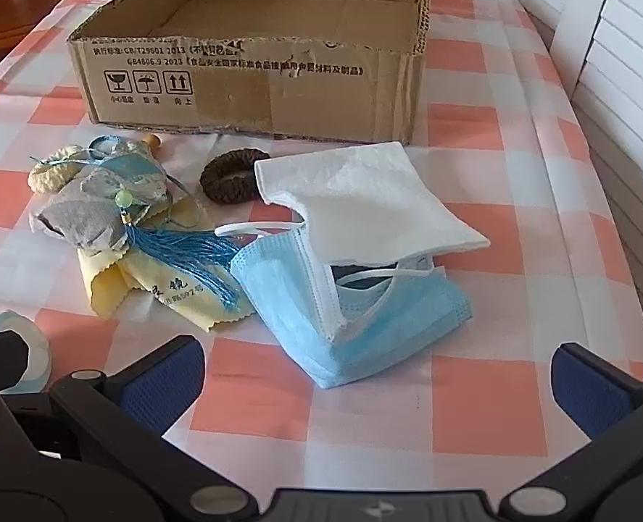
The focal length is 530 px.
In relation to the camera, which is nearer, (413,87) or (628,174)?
(413,87)

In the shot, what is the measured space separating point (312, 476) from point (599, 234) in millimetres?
236

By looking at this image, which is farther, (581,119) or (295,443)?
(581,119)

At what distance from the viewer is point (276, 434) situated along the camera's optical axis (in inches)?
9.52

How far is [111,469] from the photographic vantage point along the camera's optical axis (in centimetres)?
6.9

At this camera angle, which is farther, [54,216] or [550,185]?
[550,185]

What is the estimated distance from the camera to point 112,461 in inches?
2.69

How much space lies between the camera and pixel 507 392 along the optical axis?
25.3 centimetres

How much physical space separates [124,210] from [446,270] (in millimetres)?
183

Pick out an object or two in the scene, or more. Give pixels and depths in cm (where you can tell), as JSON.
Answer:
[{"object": "white cloth", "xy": [370, 194], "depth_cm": 31.4}, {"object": "empty cardboard box", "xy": [254, 78], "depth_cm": 34.1}, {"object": "blue face mask", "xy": [355, 324], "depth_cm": 23.1}, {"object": "brown hair tie", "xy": [232, 176]}]

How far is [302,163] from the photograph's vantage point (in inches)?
12.74

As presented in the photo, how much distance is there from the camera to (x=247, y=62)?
0.333 meters

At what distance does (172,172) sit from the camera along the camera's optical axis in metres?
0.363

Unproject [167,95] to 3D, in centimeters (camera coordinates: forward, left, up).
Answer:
(36.3, 11.2, 11.6)

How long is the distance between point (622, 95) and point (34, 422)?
1.641 ft

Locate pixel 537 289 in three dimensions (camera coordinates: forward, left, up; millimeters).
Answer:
(293, -123, -18)

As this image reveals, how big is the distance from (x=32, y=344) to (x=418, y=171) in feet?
0.861

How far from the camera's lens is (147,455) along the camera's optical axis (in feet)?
0.225
